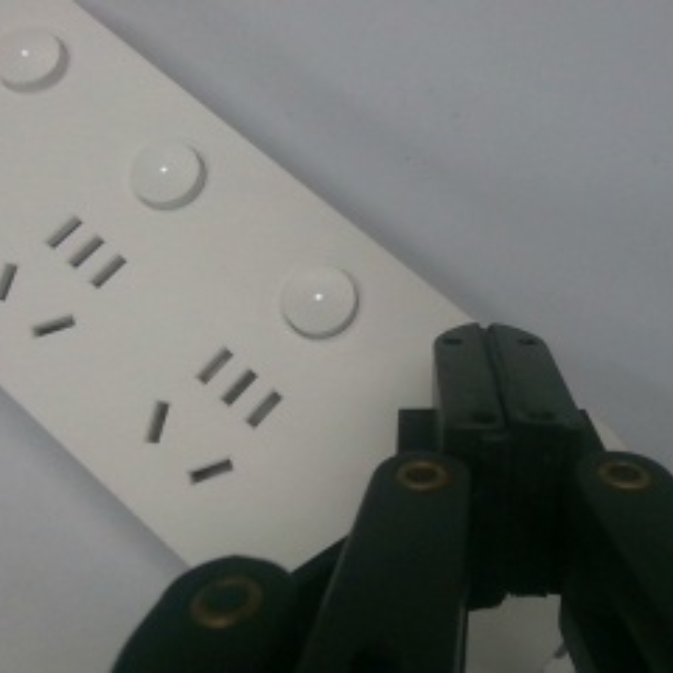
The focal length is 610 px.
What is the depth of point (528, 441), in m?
0.07
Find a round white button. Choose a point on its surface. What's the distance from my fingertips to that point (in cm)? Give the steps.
Where the fingertips would meet: pixel (465, 371), depth ≈ 11.2 cm
Round white button: pixel (321, 298), depth ≈ 11.6 cm
Forward = object depth - fingertip depth = 11.6 - 11.2 = 0.4 cm
Right of the fingertips ≈ -2.7 cm
Down from the fingertips ≈ -1.4 cm
Total distance = sqrt(forward^2 + right^2 + down^2) = sqrt(0.4^2 + (-2.7)^2 + (-1.4)^2) = 3.1 cm
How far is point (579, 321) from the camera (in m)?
0.15
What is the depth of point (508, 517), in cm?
7.5
